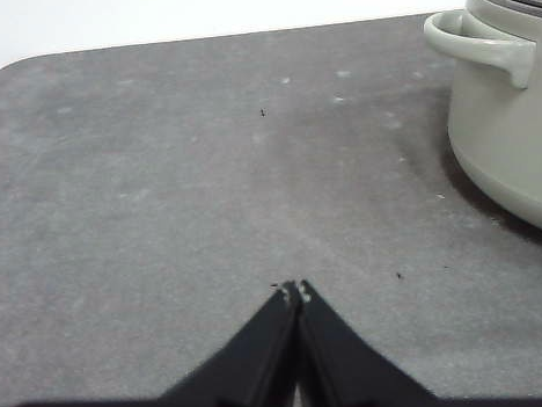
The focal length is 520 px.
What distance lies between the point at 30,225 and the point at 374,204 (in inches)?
9.79

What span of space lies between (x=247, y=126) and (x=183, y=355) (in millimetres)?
265

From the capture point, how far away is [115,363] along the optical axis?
0.277 meters

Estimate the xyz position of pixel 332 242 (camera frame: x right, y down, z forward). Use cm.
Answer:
(4.0, 2.5, 33.6)

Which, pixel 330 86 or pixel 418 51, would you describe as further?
pixel 418 51

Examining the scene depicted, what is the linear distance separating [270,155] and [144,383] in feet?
0.740

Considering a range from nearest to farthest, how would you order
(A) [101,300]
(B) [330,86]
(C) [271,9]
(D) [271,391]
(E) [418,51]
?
(D) [271,391]
(A) [101,300]
(B) [330,86]
(E) [418,51]
(C) [271,9]

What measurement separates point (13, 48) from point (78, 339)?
58.8 cm

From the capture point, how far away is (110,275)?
335 millimetres

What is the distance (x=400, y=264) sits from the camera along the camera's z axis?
310 mm

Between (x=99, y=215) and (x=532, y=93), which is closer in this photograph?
(x=532, y=93)

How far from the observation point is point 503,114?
0.287 meters

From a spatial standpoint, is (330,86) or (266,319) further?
(330,86)

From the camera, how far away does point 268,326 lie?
10.5 centimetres

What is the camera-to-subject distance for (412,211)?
35.3 cm

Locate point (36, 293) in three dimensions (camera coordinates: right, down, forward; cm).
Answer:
(-14.2, 5.5, 32.9)

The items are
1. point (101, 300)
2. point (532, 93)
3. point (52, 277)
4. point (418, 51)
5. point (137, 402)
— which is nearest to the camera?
point (137, 402)

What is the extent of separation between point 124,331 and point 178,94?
13.45 inches

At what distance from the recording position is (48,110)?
57.9 cm

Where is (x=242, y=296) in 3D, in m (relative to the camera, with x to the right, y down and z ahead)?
(-0.016, 0.053, 0.305)

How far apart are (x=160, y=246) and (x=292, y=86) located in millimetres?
279

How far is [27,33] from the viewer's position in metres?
0.733

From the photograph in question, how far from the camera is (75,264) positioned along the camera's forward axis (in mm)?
349
